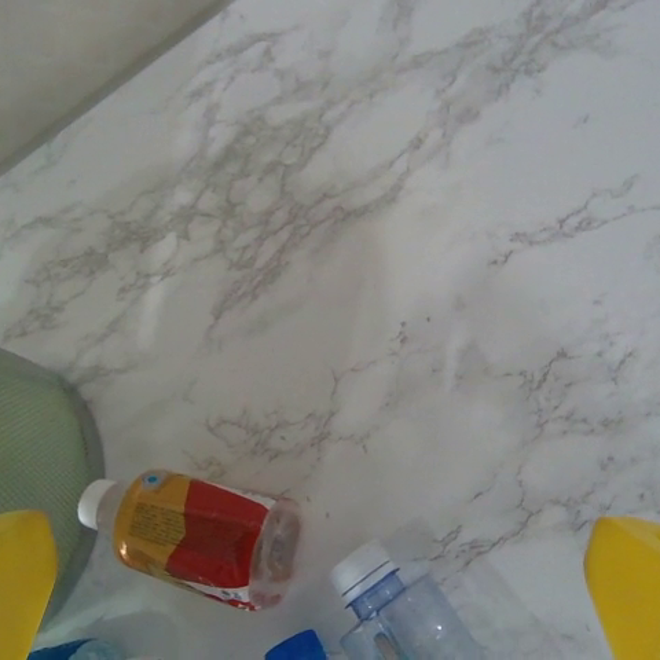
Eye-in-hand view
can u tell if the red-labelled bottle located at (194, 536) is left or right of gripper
Left.
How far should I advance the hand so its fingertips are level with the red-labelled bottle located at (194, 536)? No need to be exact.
14 centimetres.
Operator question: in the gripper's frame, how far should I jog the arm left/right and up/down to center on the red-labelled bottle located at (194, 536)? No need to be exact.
7 centimetres to the left, 14 centimetres down.
